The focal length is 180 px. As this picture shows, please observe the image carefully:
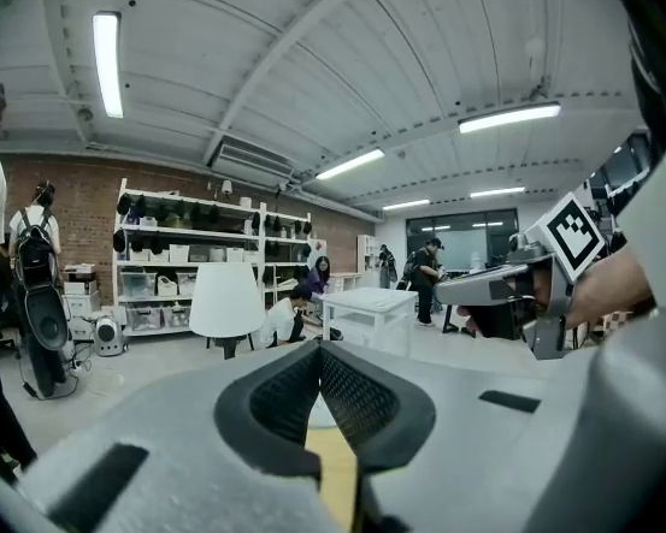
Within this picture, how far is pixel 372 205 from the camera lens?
541.3cm

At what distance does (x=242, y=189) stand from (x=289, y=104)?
1.941m

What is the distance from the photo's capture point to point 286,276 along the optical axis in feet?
10.678

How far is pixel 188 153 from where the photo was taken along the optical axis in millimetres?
2231

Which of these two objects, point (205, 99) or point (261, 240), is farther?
point (261, 240)

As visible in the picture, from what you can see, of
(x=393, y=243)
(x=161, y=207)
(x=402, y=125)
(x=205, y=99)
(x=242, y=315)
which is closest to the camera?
(x=242, y=315)

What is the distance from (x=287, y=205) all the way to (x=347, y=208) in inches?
71.36

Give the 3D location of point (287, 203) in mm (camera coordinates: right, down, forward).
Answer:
(-1028, -1418, 3880)

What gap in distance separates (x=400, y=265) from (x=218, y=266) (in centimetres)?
582.7

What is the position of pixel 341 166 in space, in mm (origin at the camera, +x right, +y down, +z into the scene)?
(148, -1549, 2588)

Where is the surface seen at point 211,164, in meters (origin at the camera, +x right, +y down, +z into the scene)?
(-2.116, -1.783, 2.500)

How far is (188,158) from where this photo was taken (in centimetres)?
224.8

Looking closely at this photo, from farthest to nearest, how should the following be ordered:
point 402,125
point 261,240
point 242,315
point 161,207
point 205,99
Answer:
point 261,240
point 402,125
point 161,207
point 205,99
point 242,315

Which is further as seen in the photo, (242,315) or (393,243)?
(393,243)

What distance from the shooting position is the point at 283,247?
12.227 ft

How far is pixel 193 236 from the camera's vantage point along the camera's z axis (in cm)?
223.4

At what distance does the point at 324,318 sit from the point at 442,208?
5.454m

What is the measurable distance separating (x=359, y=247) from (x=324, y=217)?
166.1cm

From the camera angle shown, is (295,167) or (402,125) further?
(295,167)

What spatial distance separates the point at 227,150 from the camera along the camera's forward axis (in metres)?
2.142

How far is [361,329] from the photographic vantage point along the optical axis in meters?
1.382

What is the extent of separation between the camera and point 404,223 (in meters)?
5.599

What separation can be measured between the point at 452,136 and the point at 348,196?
10.745 ft
